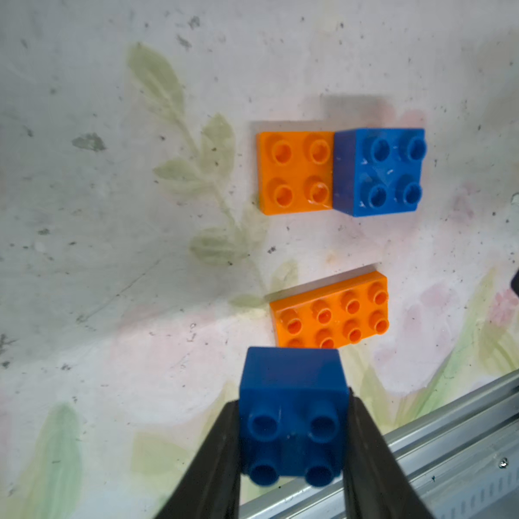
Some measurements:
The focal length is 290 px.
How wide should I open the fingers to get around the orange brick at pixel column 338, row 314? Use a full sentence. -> The width of the orange brick at pixel column 338, row 314 is 0.033 m.
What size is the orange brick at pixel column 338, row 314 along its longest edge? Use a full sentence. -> Measured end to end, the orange brick at pixel column 338, row 314 is approximately 0.061 m.
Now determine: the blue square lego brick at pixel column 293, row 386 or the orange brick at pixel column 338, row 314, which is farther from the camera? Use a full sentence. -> Comparing the orange brick at pixel column 338, row 314 and the blue square lego brick at pixel column 293, row 386, the more distant object is the orange brick.
